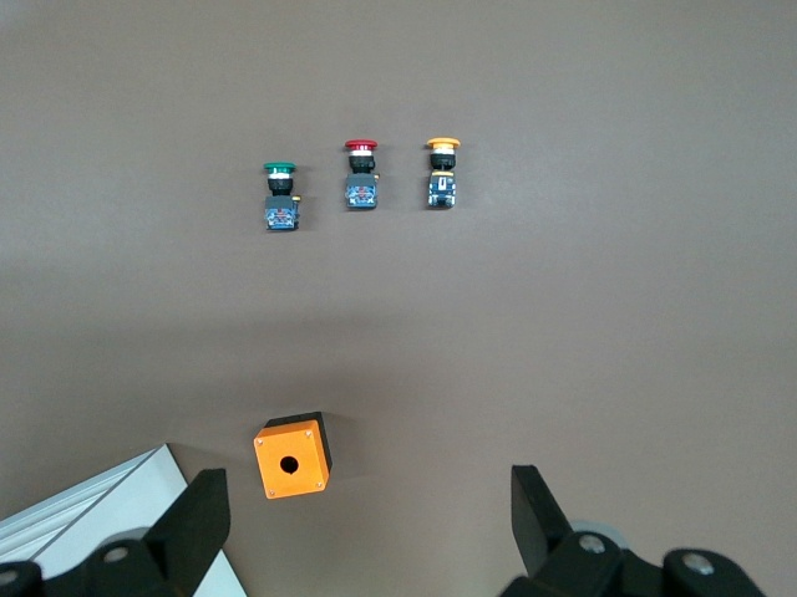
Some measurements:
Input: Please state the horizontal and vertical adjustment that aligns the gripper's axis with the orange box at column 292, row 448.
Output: 11.4 cm to the left, 16.1 cm down
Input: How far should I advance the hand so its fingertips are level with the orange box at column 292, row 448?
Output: 38.8 cm
